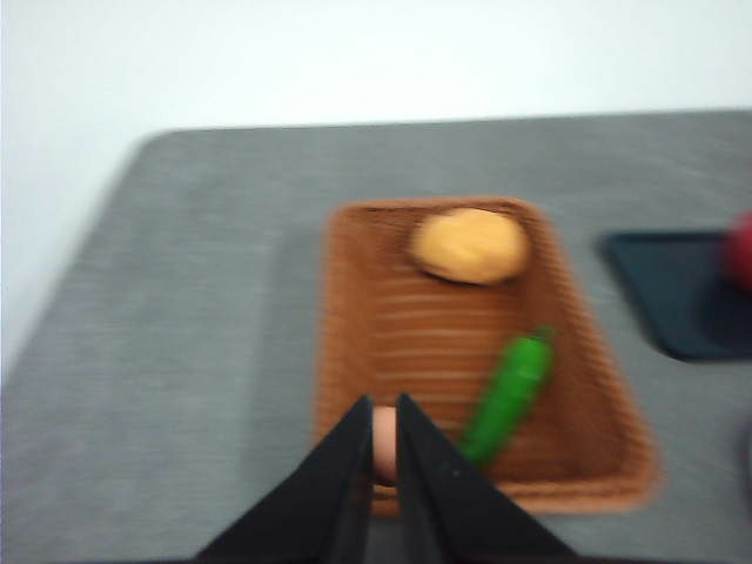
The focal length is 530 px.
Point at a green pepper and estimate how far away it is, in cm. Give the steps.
Position in the image: (518, 375)
Opposite edges: (489, 384), (529, 405)
Span in the image = √((529 - 489)² + (405 - 384)²) = 45 px
Actual span ≈ 3.1 cm
Depth = focal length · actual span / span in the image = 530 · 3.1 / 45 = 36.5 cm
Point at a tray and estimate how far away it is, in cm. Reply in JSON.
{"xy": [403, 329], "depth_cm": 45.4}
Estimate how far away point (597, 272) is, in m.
0.52
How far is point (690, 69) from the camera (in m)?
0.73
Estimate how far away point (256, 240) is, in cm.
57.1
